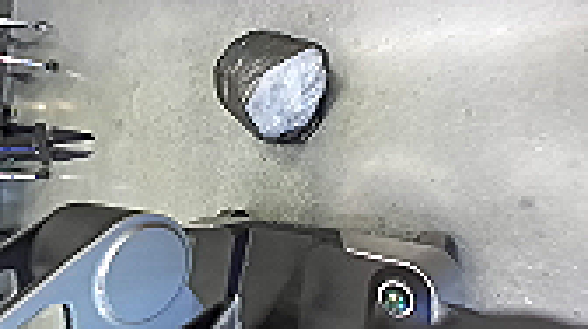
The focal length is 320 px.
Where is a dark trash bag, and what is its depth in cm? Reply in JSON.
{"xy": [271, 64], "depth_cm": 73.5}
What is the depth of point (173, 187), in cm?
126.4
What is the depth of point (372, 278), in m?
0.52
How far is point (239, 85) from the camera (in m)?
0.77
